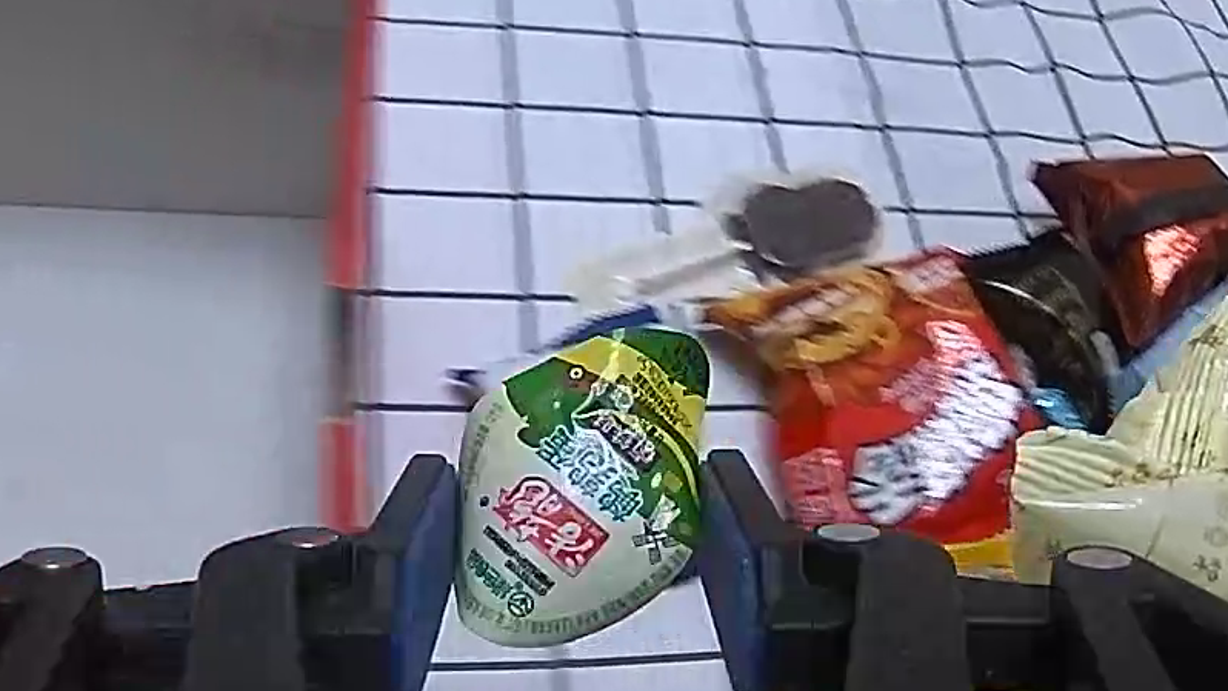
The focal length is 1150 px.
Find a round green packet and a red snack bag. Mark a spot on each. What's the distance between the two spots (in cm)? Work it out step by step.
Round green packet: pixel (583, 448), depth ≈ 14.1 cm
Red snack bag: pixel (899, 407), depth ≈ 32.3 cm
Gap across the image ≈ 9.7 cm
Depth gap = 32.3 − 14.1 = 18.2 cm
Distance = √(gap across the image² + depth gap²) = √(9.7² + 18.2²) = 20.6 cm
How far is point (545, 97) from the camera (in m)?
0.404
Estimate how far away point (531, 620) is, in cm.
13.7
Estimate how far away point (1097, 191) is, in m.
0.377
